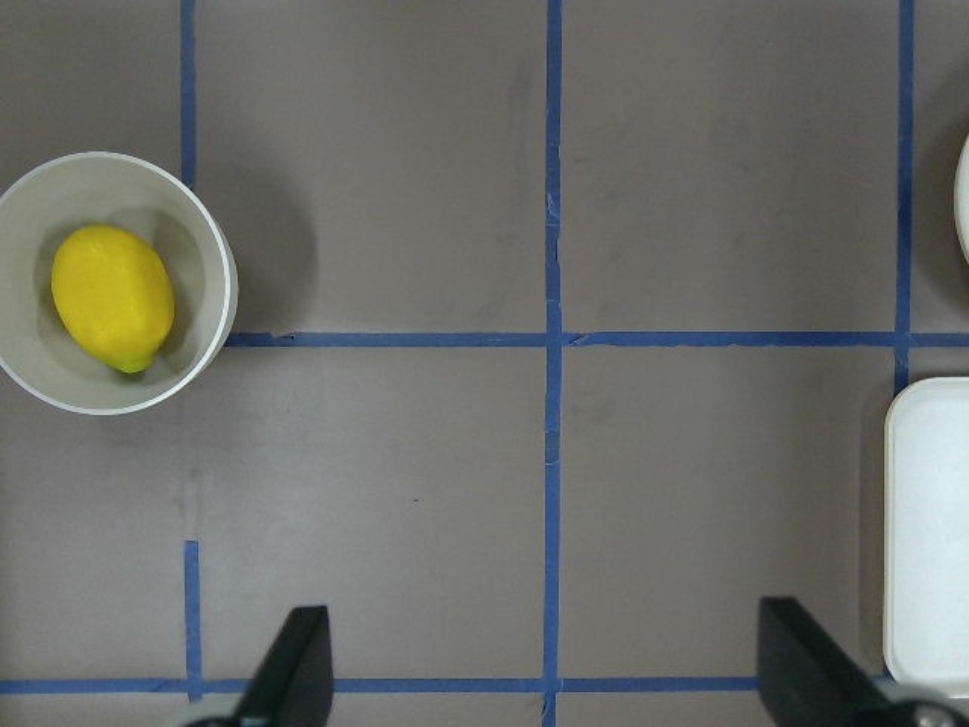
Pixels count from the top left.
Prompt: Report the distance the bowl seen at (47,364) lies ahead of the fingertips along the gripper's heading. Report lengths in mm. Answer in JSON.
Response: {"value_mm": 270}

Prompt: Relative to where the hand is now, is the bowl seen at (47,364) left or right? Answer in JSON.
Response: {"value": "left"}

